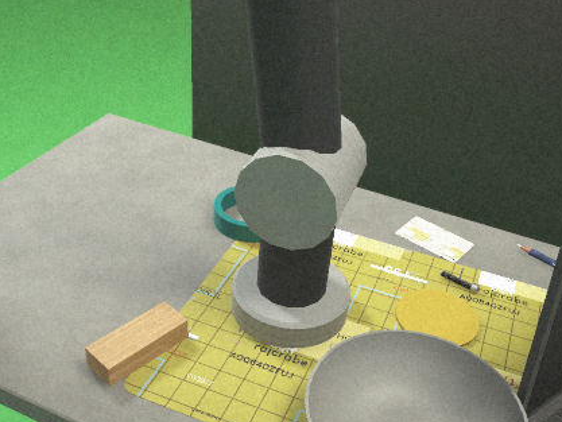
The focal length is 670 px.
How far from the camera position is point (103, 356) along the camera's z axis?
24.12 inches

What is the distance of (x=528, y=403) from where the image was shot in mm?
587

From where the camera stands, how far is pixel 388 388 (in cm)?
62.5

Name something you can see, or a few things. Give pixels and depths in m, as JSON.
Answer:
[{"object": "coaster", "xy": [437, 316], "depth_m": 0.722}, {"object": "block", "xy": [136, 343], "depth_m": 0.630}]

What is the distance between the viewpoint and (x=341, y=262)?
79.5 cm

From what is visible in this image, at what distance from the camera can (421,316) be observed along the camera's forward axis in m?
0.72

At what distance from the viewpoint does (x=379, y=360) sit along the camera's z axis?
631 mm
